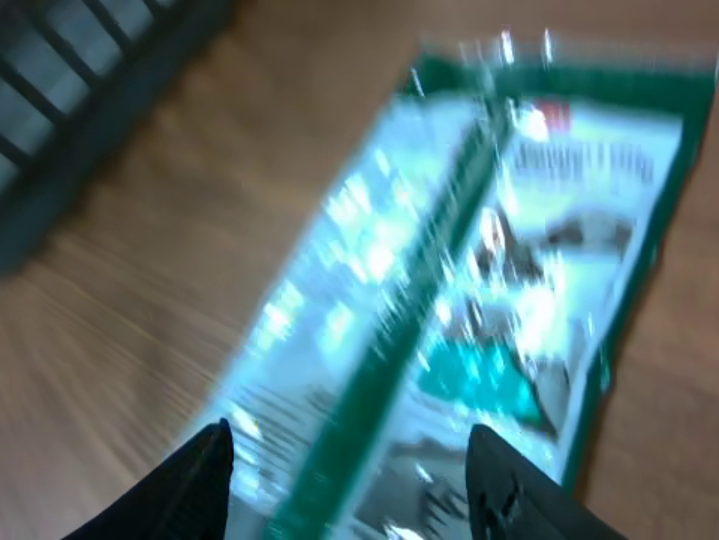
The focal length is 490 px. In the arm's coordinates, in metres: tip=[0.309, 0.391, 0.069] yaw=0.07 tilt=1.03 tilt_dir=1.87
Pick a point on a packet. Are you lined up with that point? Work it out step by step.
Packet: pixel (474, 270)
Going straight down, the gripper lands at: (431, 495)
Gap right in the picture ≈ 0.023 m
Gap up in the picture ≈ 0.077 m
Picture right, in the arm's axes = (cos(yaw), sin(yaw)) = (cos(0.07), sin(0.07)) = (0.998, 0.070)
Picture up, in the arm's axes = (-sin(yaw), cos(yaw)) = (-0.070, 0.998)
Move = gap right × picture right + gap up × picture up = 0.023 × (0.998, 0.070) + 0.077 × (-0.070, 0.998) = (0.018, 0.078) m
Goal = tip + move = (0.309, 0.391) + (0.018, 0.078) = (0.327, 0.469) m
Distance to move = √(0.018² + 0.078²) = 0.080 m
Lined up (within 0.02 m)? 0.080 ≥ 0.02, so no
